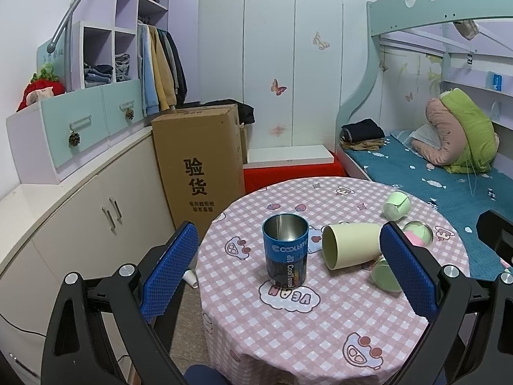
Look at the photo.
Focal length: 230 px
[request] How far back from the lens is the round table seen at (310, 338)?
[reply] I'd estimate 0.241m.
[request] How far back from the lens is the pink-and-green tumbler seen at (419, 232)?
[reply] I'd estimate 0.343m.
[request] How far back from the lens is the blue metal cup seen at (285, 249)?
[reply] I'd estimate 0.289m.
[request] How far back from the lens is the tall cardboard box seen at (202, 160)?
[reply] I'd estimate 1.142m.
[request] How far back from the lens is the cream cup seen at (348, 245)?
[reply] I'd estimate 0.334m.
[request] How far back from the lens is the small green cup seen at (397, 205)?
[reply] I'd estimate 0.453m.
